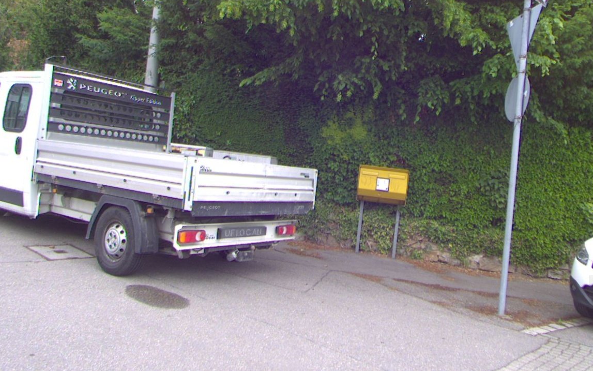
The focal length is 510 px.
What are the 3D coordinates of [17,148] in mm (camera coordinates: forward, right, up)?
(6841, -3578, 461)

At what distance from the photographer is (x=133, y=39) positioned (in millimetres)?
10103

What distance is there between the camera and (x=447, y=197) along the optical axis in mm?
8753

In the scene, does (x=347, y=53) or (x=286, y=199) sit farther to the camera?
(x=347, y=53)

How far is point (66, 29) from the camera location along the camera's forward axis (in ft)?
36.3

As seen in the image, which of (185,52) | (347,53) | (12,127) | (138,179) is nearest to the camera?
(138,179)

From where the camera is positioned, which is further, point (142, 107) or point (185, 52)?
point (185, 52)

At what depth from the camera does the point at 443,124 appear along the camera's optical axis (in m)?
8.76

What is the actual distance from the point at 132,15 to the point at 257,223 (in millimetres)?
6527

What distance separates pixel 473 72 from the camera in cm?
842

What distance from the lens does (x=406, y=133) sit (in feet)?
28.9

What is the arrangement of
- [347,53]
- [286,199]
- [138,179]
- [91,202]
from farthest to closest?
1. [347,53]
2. [91,202]
3. [286,199]
4. [138,179]

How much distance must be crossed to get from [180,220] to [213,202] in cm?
61

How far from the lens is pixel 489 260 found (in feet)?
29.2

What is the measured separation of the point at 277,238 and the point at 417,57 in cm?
379

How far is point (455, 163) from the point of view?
8.71 meters

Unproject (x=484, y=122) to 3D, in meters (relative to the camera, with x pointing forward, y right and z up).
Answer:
(8.69, 3.30, 1.05)

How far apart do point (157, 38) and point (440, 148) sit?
5.71m

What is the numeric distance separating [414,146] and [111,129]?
4.87m

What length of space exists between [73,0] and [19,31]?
436 cm

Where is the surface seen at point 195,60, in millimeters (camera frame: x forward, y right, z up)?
(9720, -1894, 2275)

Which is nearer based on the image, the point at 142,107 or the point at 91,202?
the point at 91,202

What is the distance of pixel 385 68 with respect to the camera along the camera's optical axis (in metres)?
7.52
